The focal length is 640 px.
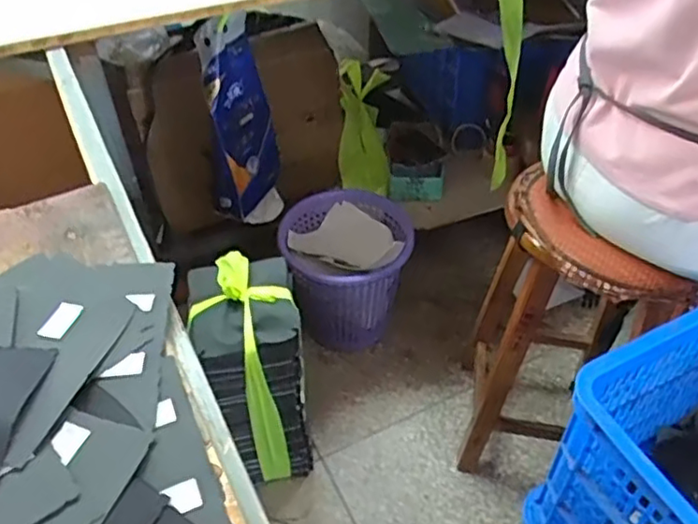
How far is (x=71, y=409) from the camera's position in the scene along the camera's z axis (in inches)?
18.13

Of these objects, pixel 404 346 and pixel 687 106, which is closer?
pixel 687 106

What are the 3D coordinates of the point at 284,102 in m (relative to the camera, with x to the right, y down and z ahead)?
(-0.177, -0.442, 1.762)

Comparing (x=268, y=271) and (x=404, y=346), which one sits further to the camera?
(x=404, y=346)

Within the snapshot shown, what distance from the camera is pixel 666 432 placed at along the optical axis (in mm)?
944

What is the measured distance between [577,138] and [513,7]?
0.707 metres

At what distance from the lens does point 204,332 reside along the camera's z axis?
101.2 cm

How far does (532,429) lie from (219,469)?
0.864m

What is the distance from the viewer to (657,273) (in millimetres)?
820

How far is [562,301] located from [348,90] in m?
0.928

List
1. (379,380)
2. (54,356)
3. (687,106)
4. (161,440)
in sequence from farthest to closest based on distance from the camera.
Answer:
(379,380) > (687,106) > (54,356) > (161,440)

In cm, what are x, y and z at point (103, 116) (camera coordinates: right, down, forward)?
(-48.1, -28.5, 124.6)

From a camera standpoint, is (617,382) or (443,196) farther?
(443,196)

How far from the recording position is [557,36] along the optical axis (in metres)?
1.462

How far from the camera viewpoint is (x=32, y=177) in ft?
3.715

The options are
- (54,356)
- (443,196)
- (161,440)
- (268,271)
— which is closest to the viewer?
(161,440)

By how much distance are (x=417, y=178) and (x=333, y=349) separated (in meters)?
0.496

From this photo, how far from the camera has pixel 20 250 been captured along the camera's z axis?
0.610 meters

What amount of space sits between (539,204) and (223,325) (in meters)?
0.521

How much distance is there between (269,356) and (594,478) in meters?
0.513

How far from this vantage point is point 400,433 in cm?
135.6

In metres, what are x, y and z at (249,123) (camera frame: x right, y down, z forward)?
(-0.226, -0.316, 1.445)

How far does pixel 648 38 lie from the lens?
730 millimetres
